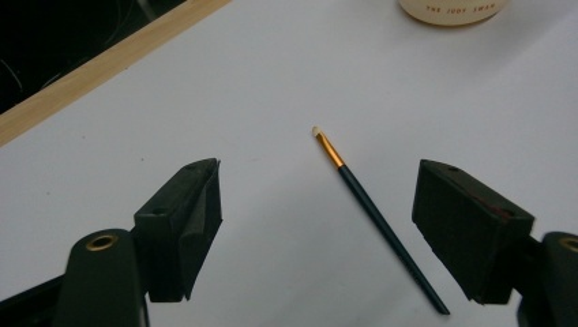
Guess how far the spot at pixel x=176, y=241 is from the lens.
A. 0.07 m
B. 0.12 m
A

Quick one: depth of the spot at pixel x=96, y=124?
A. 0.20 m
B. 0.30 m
B

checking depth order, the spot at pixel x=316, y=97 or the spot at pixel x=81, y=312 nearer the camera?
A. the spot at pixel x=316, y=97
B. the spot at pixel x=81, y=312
B

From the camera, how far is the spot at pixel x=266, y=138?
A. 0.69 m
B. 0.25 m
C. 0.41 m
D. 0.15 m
B

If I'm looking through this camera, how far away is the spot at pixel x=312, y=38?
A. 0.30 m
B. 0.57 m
A

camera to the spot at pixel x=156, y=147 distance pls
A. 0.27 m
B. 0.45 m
A

